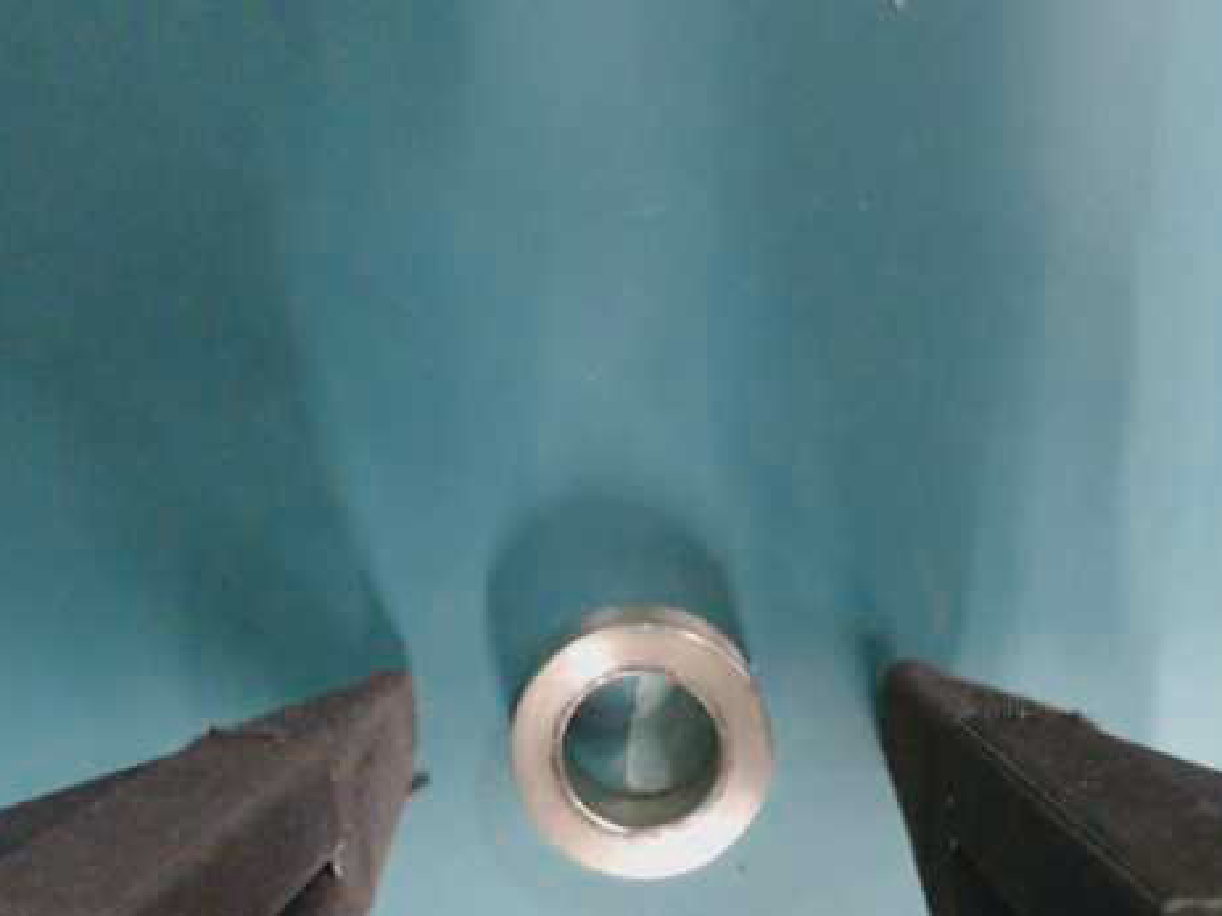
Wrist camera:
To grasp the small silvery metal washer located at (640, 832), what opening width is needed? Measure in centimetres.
2

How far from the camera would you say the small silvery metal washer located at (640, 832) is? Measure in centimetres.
15

